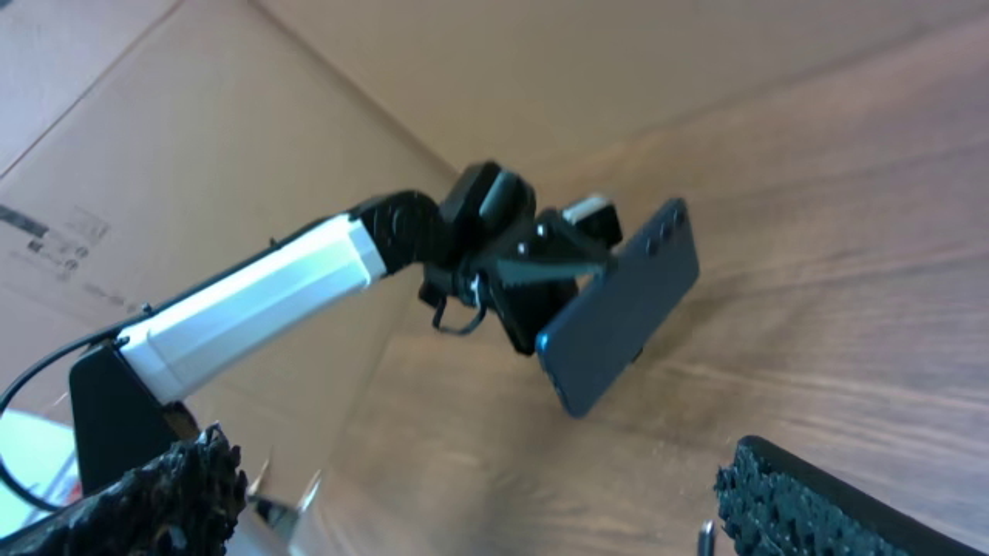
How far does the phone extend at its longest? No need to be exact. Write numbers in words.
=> Fourteen centimetres.
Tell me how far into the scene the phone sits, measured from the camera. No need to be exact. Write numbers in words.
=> Thirty-three centimetres.
